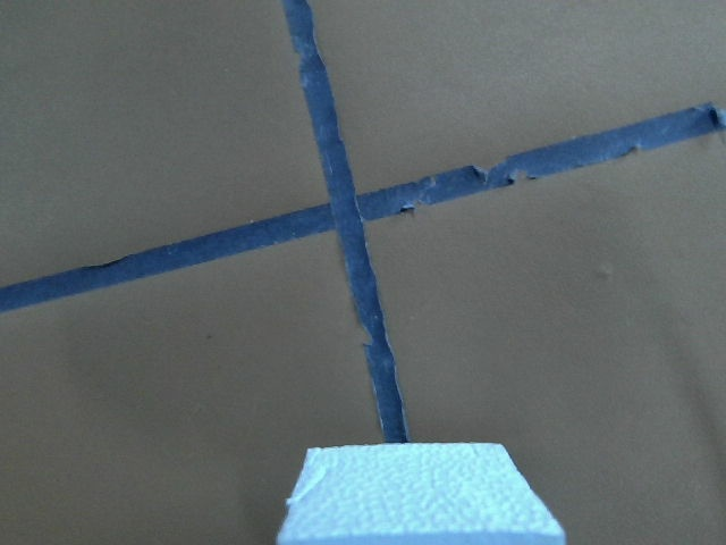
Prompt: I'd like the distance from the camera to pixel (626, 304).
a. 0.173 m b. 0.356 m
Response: a

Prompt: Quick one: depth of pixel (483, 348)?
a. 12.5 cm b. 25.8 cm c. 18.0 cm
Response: c

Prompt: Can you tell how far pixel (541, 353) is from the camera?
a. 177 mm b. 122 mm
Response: a

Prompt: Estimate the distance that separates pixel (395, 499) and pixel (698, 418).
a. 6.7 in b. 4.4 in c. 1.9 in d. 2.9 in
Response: b

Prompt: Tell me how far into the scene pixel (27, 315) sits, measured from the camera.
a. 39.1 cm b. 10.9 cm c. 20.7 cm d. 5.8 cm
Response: c

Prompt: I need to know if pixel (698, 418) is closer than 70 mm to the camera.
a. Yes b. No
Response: b

